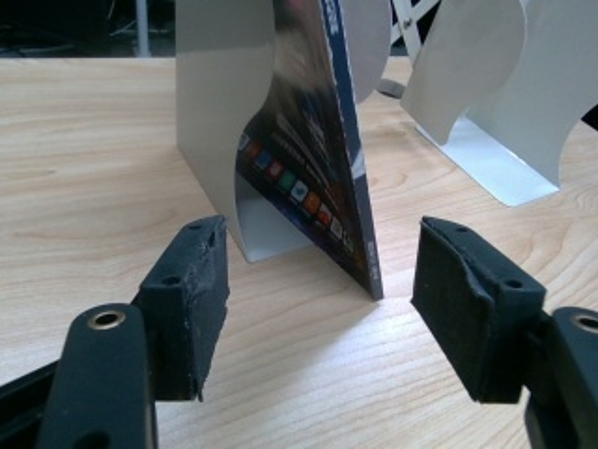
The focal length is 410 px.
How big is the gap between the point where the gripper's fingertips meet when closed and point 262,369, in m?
0.128

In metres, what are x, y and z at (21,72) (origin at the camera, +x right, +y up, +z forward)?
(-0.257, 0.141, 0.364)

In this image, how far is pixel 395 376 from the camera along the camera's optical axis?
231 mm

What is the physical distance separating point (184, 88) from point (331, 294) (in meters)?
0.177

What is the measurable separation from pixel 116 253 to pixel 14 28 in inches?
76.92

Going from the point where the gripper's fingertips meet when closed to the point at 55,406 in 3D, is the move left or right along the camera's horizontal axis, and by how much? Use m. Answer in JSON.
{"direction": "left", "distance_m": 0.036}

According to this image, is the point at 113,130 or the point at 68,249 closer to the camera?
the point at 68,249

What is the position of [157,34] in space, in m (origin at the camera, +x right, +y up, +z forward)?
(-0.674, 0.904, 1.901)

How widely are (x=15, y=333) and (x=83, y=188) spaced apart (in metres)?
0.115

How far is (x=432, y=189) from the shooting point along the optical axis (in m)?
0.369

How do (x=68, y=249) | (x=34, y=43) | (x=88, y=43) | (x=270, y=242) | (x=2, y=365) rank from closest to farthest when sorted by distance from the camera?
(x=2, y=365), (x=68, y=249), (x=270, y=242), (x=88, y=43), (x=34, y=43)

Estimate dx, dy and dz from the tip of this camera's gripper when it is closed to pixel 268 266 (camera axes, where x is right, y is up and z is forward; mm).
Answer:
(-26, -20, 153)

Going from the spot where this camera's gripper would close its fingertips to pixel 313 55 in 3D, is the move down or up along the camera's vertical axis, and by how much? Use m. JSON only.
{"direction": "up", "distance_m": 0.071}

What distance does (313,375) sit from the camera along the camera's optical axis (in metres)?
0.222

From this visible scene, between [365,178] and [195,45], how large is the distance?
14.6 centimetres

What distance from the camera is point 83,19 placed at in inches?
56.48

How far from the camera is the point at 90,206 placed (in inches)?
10.64

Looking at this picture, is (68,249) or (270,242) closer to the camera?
(68,249)

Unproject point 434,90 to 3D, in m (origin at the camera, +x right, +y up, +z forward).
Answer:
(0.127, 0.126, 0.385)

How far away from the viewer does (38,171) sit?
28.3 cm

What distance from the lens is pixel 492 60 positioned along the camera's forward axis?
12.81 inches

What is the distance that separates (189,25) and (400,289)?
21.8cm

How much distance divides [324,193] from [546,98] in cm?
27.7

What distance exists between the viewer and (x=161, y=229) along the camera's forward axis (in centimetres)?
27.1

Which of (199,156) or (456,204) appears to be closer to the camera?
(199,156)

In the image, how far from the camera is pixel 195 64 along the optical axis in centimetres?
25.4

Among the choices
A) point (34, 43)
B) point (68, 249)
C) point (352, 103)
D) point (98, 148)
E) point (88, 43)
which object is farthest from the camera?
point (34, 43)
